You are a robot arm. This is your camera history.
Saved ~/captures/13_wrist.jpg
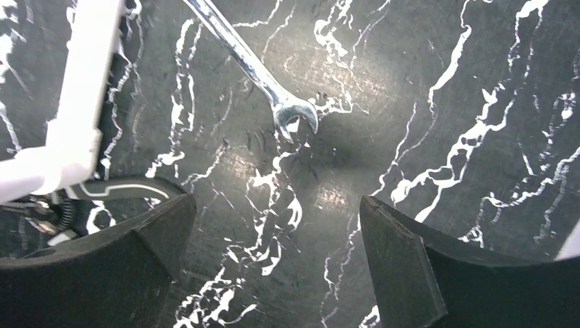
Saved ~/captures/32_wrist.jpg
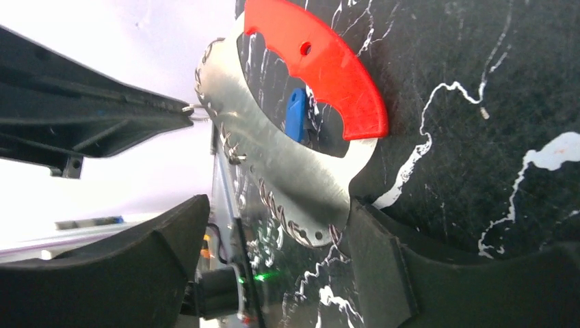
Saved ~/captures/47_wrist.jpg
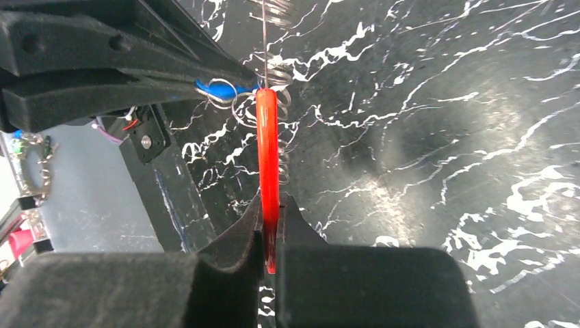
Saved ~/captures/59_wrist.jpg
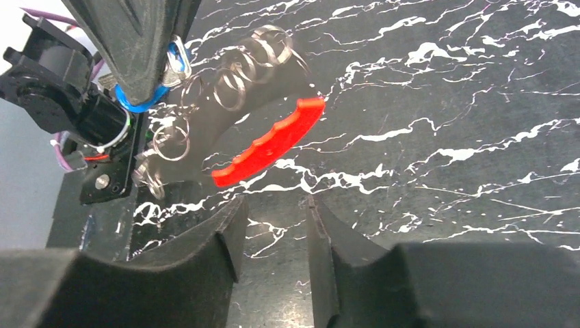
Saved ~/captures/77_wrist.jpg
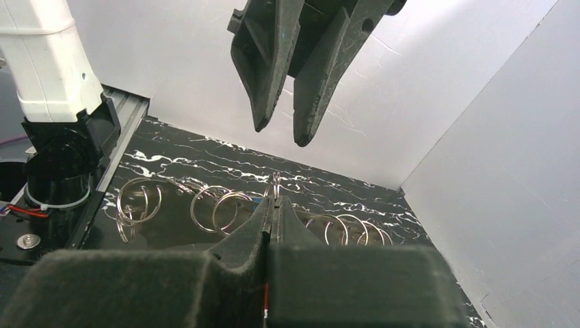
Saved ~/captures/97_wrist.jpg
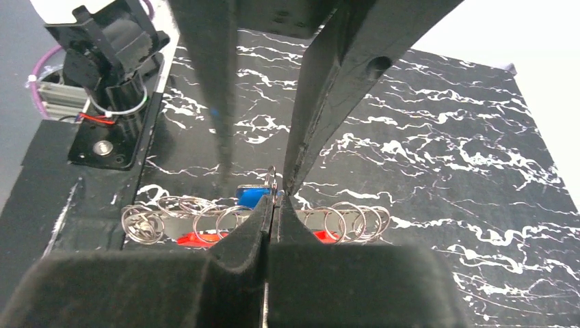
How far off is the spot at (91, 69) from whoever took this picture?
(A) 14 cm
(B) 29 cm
B

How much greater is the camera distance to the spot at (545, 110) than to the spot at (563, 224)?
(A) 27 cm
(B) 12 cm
B

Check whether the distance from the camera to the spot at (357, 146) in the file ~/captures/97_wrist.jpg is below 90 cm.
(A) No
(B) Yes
B

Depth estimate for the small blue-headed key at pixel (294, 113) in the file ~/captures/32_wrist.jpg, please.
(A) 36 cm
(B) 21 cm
B

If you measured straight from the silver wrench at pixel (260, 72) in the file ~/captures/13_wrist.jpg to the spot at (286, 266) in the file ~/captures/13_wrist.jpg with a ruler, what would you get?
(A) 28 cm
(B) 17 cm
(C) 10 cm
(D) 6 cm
B

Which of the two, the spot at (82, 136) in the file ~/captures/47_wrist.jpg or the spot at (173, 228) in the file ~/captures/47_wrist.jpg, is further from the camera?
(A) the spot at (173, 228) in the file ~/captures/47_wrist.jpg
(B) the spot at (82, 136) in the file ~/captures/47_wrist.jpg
B

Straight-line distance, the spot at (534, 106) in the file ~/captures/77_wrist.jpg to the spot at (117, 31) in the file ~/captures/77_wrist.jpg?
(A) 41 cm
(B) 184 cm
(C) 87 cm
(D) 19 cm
C

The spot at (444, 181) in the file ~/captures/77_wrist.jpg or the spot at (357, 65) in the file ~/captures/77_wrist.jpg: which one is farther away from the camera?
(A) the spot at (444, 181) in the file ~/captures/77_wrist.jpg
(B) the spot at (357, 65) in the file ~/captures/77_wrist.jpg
A

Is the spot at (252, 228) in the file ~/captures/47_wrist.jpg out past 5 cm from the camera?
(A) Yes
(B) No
A

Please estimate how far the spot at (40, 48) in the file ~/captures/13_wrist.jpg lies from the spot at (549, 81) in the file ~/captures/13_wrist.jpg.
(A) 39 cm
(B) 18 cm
A

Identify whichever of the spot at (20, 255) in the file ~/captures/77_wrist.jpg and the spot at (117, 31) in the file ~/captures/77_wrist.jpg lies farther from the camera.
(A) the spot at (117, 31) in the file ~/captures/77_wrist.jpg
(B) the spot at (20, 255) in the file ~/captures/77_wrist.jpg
A

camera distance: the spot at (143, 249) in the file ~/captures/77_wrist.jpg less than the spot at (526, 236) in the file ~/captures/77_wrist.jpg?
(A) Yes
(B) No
A

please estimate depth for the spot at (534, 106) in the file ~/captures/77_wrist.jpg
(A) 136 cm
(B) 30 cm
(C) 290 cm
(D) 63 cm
D

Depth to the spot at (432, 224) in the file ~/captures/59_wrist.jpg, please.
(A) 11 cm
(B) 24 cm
B

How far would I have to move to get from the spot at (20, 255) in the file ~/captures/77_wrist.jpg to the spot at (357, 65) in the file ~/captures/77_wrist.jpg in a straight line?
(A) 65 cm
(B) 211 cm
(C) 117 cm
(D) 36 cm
A

